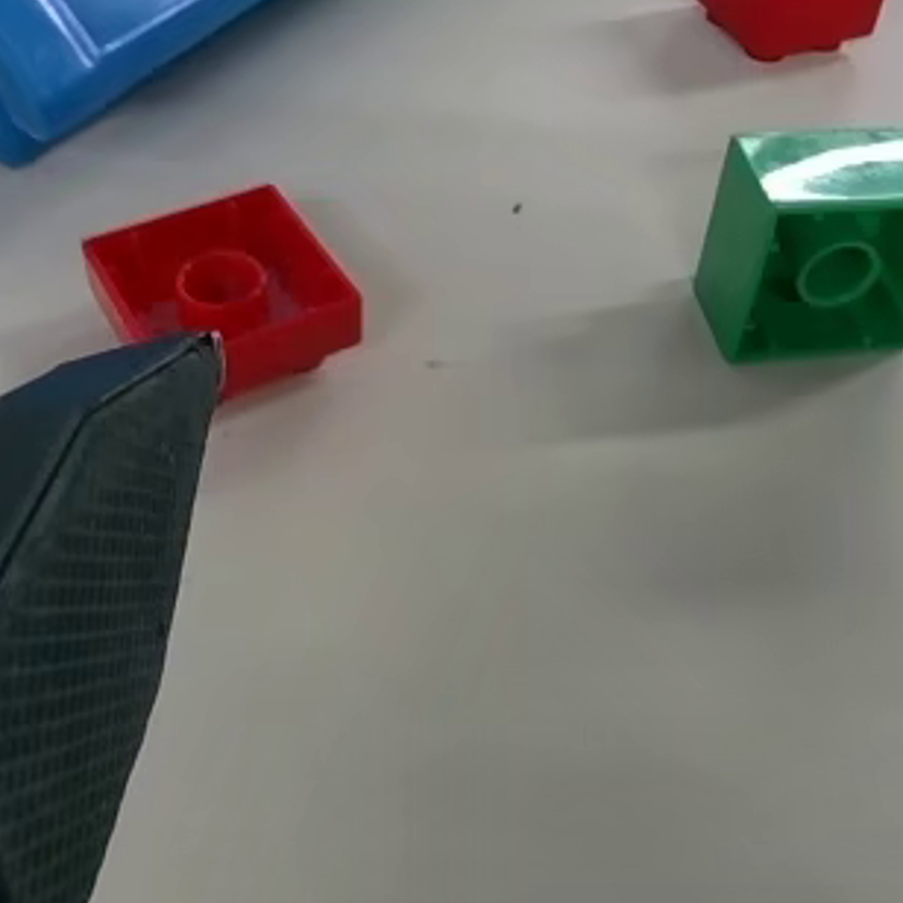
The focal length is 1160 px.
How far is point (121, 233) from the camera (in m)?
0.176
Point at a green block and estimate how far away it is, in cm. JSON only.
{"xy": [831, 236], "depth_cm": 17.0}
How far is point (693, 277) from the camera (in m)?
0.200
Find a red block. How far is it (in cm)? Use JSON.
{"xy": [238, 265], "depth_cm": 17.3}
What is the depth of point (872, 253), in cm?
17.4
